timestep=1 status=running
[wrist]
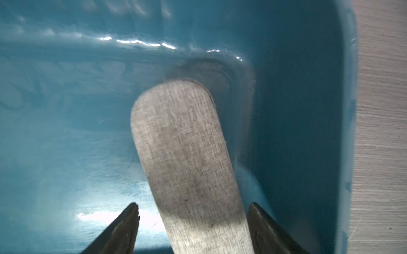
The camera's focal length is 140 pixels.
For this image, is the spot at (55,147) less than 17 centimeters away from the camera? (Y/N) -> Y
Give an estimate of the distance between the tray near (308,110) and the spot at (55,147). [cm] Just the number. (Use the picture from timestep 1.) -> 17.9
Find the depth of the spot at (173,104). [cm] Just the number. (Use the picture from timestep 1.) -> 8.4
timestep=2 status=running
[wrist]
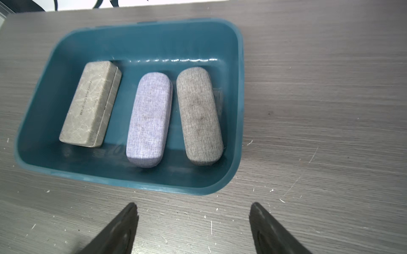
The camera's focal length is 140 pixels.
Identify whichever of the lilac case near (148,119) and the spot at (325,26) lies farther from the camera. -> spot at (325,26)
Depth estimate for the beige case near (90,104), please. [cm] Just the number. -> 24.8
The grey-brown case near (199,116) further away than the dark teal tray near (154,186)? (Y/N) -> Y
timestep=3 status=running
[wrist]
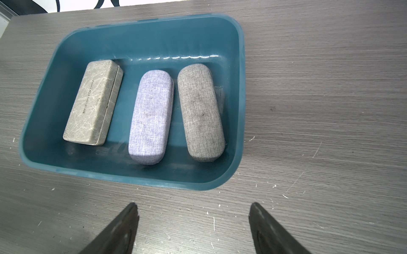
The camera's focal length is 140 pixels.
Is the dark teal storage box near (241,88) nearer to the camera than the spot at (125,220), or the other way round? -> spot at (125,220)
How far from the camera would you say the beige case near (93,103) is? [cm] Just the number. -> 25.0
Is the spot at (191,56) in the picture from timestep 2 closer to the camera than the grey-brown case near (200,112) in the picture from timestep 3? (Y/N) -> N
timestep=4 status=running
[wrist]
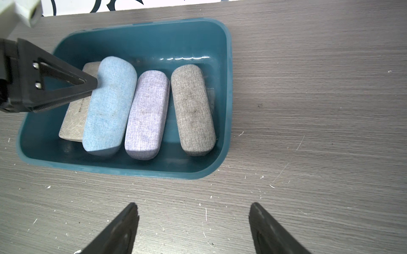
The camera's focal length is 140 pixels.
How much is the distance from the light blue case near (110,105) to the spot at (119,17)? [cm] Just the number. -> 33.0
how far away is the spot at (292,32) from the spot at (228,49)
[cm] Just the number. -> 18.4
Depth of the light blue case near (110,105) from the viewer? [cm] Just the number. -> 23.3
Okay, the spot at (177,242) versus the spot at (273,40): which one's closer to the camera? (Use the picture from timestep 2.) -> spot at (177,242)
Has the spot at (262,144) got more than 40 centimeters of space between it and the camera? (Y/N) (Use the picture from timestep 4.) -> N
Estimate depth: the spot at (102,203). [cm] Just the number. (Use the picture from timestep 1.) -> 11.8
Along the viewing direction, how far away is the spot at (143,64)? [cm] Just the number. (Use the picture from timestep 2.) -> 30.4
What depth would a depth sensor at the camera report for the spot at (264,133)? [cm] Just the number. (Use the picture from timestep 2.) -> 23.4
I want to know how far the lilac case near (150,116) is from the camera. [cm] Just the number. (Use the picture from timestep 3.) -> 22.9
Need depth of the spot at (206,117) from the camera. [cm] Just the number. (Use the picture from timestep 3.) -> 20.8
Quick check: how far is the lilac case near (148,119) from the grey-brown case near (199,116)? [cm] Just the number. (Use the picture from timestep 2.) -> 8.2
